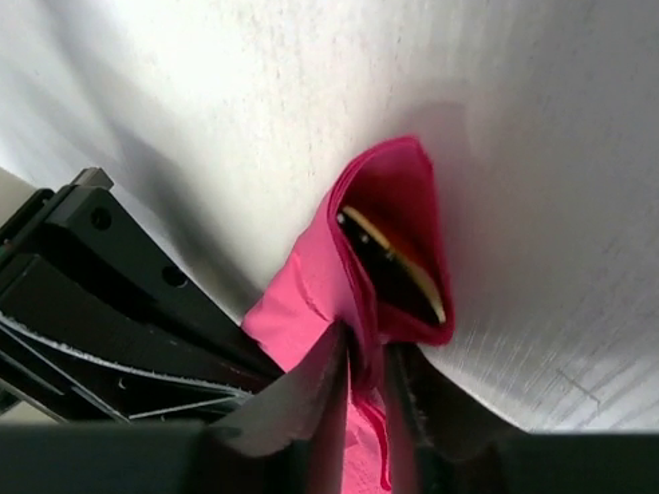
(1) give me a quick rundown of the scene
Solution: A bright pink piece of cloth is bunched up at the gripper fingers, with a fold open to show something dark with a tan edge inside. Behind it is a pale, scuffed surface with soft shadows. A black mechanical part with holes sits on the left.
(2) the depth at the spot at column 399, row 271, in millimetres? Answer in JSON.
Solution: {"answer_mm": 117}
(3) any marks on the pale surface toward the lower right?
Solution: Thin scratch-like lines
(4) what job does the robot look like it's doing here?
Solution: It seems to be handling a piece of pink fabric with its gripper.
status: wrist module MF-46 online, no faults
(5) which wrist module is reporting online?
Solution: MF-46
